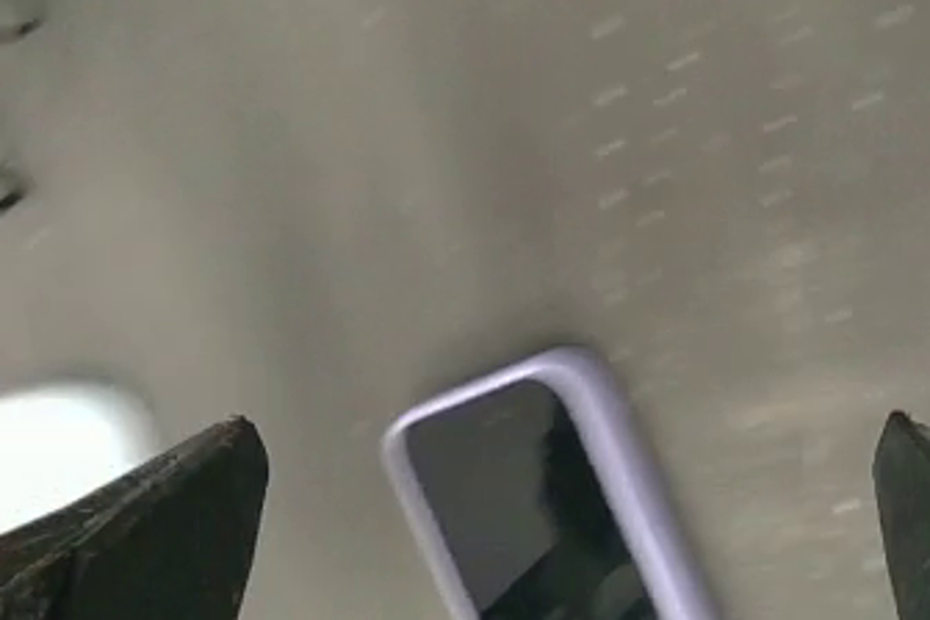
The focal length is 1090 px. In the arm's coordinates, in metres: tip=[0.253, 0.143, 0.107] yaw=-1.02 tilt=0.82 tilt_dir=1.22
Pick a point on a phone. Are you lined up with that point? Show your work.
Phone: pixel (527, 482)
Where the gripper would land if lowered straight down: (833, 293)
Gap right in the picture ≈ -0.075 m
Gap up in the picture ≈ -0.059 m
Picture right, in the arm's axes = (cos(yaw), sin(yaw)) = (cos(-1.02), sin(-1.02)) = (0.523, -0.852)
Picture up, in the arm's axes = (-sin(yaw), cos(yaw)) = (0.852, 0.523)
Move = gap right * picture right + gap up * picture up = -0.075 * (0.523, -0.852) + (-0.059) * (0.852, 0.523) = (-0.089, 0.033) m
Goal = tip + move = (0.253, 0.143) + (-0.089, 0.033) = (0.164, 0.176) m
Length of the move = sqrt((-0.089)^2 + 0.033^2) = 0.095 m
Lined up (within 0.02 m)? 0.095 >= 0.02, so no
